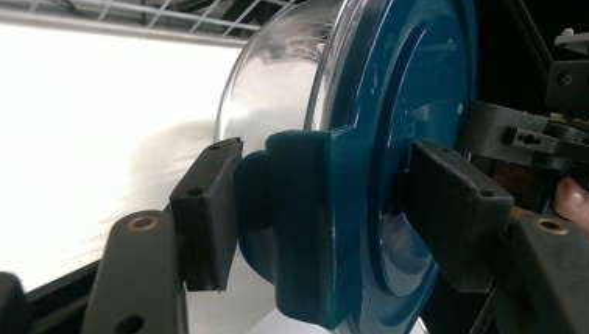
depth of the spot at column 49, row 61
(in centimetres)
It's roughly 14.0 centimetres from the lens.

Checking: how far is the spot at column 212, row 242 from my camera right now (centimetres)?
7.9 centimetres.

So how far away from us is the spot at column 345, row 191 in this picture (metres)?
It's about 0.087 metres away.

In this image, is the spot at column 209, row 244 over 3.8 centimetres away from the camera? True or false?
True.

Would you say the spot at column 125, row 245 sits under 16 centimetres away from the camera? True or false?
True.

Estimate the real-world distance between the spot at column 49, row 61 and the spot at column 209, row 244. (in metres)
About 0.117 metres.

